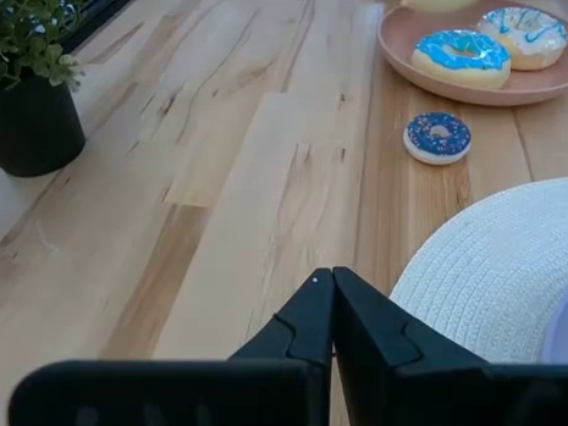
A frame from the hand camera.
Q1. Are the camera and the surface at (490, 252) separated by more than 4 inches?
A) Yes
B) No
A1. A

Q2. How far does the camera sit from the surface at (332, 61)?
A) 33.4 inches
B) 71.4 inches
C) 152.8 inches
D) 15.6 inches
A2. D

Q3. Which is nearer to us in this shot, the surface at (385, 133) or the surface at (418, 348)?
A) the surface at (418, 348)
B) the surface at (385, 133)
A3. A

